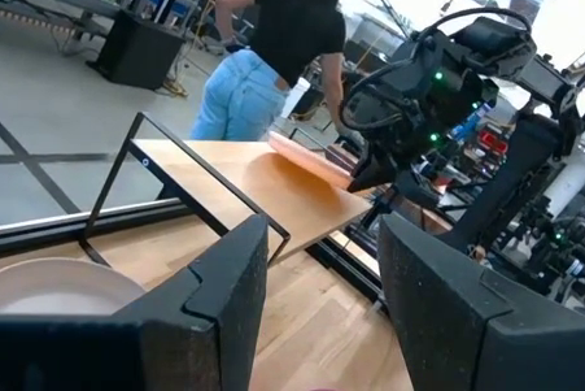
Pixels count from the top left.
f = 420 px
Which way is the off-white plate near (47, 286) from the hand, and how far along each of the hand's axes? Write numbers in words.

left by twenty-five centimetres, down by twenty centimetres, forward by twenty-four centimetres

